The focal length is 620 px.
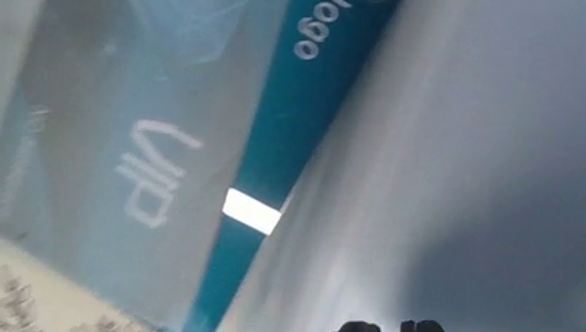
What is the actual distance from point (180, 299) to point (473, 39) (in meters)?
0.07

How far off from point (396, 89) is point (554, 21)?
2.6 cm

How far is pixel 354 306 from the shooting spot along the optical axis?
109 millimetres

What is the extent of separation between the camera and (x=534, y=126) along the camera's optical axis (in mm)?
86

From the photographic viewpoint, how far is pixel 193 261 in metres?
0.12

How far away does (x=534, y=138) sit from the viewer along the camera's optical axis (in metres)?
0.09

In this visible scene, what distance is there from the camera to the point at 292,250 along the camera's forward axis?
0.377ft

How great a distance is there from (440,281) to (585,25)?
0.04 meters

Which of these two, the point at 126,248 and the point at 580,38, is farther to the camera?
the point at 126,248

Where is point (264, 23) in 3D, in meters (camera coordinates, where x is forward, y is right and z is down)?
(0.100, -0.004, -0.023)

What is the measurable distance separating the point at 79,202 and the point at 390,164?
0.201ft

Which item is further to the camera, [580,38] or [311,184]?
[311,184]

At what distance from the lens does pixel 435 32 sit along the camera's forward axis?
0.09 metres

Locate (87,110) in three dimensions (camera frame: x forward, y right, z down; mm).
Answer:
(117, -36, -10)

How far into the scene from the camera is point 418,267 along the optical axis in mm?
101

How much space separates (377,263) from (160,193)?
4.1 cm

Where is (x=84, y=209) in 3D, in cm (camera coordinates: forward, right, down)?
(12.5, -3.8, 0.8)

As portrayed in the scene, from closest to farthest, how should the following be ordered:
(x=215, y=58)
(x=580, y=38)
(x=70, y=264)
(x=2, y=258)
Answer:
(x=580, y=38), (x=215, y=58), (x=70, y=264), (x=2, y=258)

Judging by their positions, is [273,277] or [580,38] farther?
[273,277]

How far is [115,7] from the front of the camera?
10.9 cm

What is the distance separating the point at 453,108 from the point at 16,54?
0.258 ft

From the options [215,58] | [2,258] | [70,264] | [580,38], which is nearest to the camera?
[580,38]

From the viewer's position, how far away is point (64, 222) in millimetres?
127
